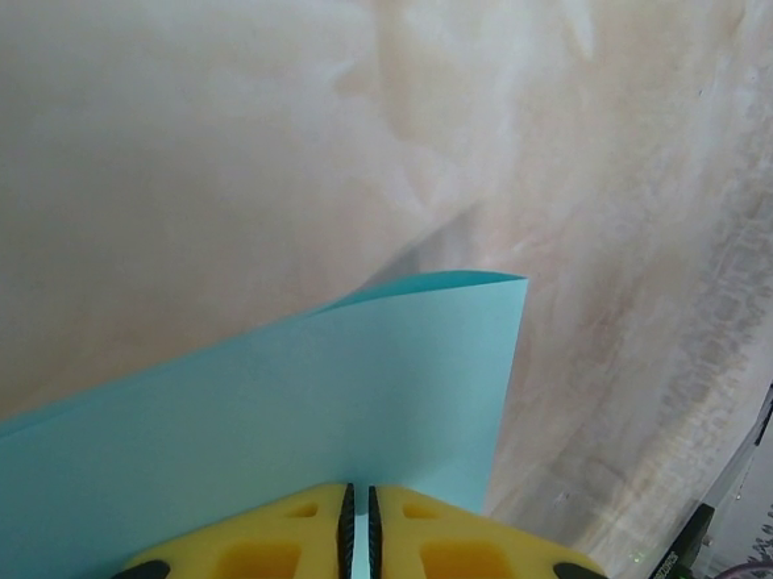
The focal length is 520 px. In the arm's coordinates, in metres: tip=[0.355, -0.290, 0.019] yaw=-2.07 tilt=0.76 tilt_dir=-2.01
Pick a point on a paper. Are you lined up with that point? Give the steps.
Paper: pixel (378, 387)
Going straight down, the gripper lands at: (353, 503)
Gap right in the picture ≈ 0.006 m
Gap up in the picture ≈ 0.023 m
Picture right, in the arm's axes = (cos(yaw), sin(yaw)) = (cos(-2.07), sin(-2.07)) = (-0.479, -0.878)
Picture up, in the arm's axes = (-sin(yaw), cos(yaw)) = (0.878, -0.479)
Move = gap right · picture right + gap up · picture up = 0.006 · (-0.479, -0.878) + 0.023 · (0.878, -0.479) = (0.017, -0.016) m
Target = tip + move = (0.355, -0.290) + (0.017, -0.016) = (0.372, -0.306) m
Length of the move = √(0.017² + (-0.016)²) = 0.023 m
Lined up (within 0.02 m)? 0.023 ≥ 0.02, so no
